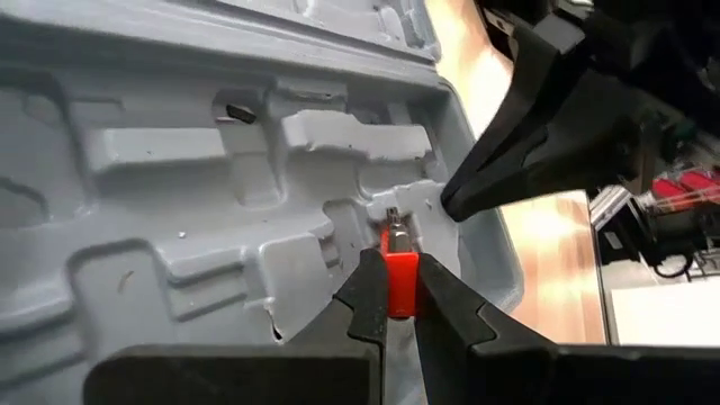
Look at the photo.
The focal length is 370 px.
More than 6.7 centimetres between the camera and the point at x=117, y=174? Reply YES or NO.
YES.

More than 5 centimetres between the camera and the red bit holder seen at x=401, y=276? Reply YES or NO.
YES.

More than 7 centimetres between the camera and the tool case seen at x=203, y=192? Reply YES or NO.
YES.

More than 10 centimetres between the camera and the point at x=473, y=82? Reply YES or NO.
YES.

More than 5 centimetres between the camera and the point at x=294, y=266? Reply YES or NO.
YES.

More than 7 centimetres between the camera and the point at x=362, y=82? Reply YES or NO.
YES.

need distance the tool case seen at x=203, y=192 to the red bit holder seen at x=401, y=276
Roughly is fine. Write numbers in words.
Six centimetres.

